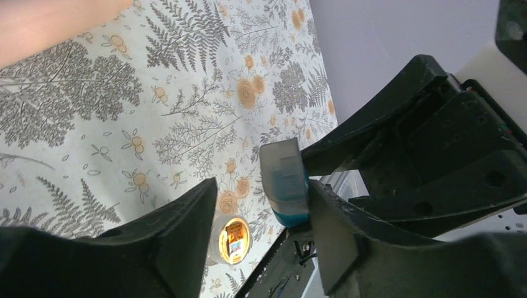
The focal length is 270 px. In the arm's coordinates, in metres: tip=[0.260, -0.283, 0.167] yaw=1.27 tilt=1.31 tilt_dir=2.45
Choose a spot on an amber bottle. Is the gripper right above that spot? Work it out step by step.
Amber bottle: pixel (230, 239)
Going straight down, the gripper lands at: (260, 185)
Offset right in the picture ≈ 0.045 m, after correcting for the viewing angle (in raw pixels, the point is left of the landing spot)
Offset up in the picture ≈ -0.035 m
Picture right, in the arm's axes = (cos(yaw), sin(yaw)) = (cos(1.27), sin(1.27)) = (0.296, 0.955)
Picture up, in the arm's axes = (-sin(yaw), cos(yaw)) = (-0.955, 0.296)
Move = offset right × picture right + offset up × picture up = 0.045 × (0.296, 0.955) + (-0.035) × (-0.955, 0.296) = (0.047, 0.033) m
New position = tip + move = (0.260, -0.283) + (0.047, 0.033) = (0.307, -0.250) m
Distance to move = √(0.047² + 0.033²) = 0.057 m
Lined up (within 0.02 m)? 0.057 ≥ 0.02, so no
